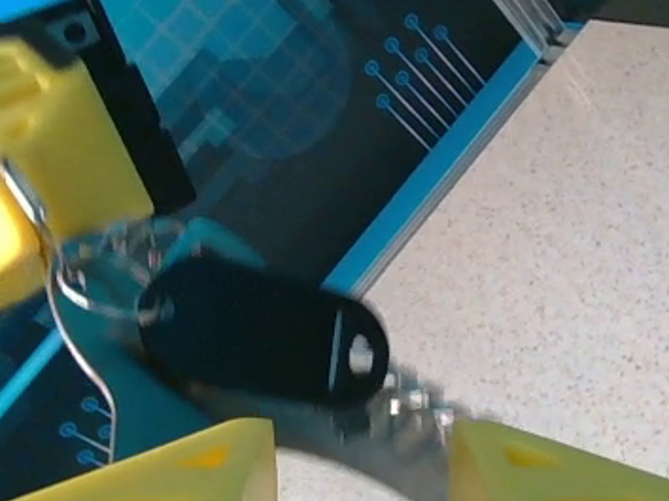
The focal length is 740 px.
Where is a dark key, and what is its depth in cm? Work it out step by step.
Pixel: (237, 326)
Edges: (254, 392), (273, 273)
Size in pixels = sqrt((273 - 254)**2 + (392 - 273)**2) = 121 px
True size ~ 2.1 cm
Distance = focal length * true size / size in pixels = 740 * 2.1 / 121 = 12.8 cm
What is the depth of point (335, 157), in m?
0.882
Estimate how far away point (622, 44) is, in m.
0.802
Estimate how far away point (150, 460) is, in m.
0.078
